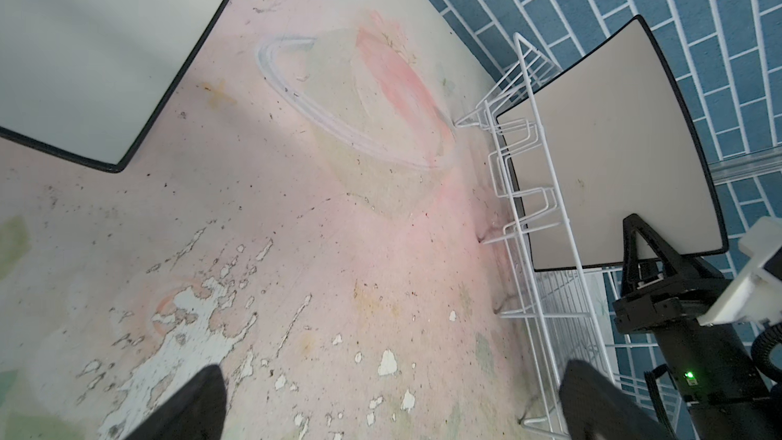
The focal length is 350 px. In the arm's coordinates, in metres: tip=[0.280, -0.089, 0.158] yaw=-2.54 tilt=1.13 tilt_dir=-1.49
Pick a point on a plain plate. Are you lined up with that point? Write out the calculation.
Plain plate: pixel (610, 157)
Spot straight below the gripper: (181, 367)
Gap right in the image ≈ 0.333 m
Gap up in the image ≈ 0.180 m
Image right, in the arm's axes = (cos(yaw), sin(yaw)) = (cos(-2.54), sin(-2.54)) = (-0.824, -0.566)
Image up, in the arm's axes = (-sin(yaw), cos(yaw)) = (0.566, -0.824)
Move = gap right × image right + gap up × image up = 0.333 × (-0.824, -0.566) + 0.180 × (0.566, -0.824) = (-0.173, -0.337) m
Target = tip + move = (0.280, -0.089) + (-0.173, -0.337) = (0.107, -0.426) m
Distance to move = √((-0.173)² + (-0.337)²) = 0.379 m
Lined up (within 0.02 m)? 0.379 ≥ 0.02, so no
